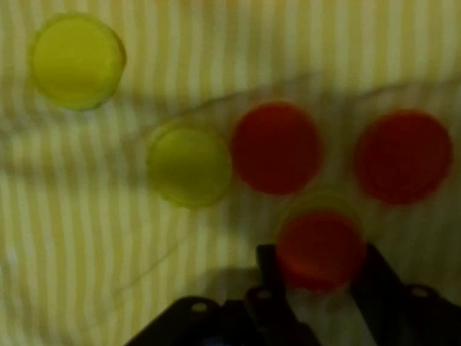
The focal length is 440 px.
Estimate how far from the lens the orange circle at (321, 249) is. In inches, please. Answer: 5.7 in
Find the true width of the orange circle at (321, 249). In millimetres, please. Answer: 30 mm
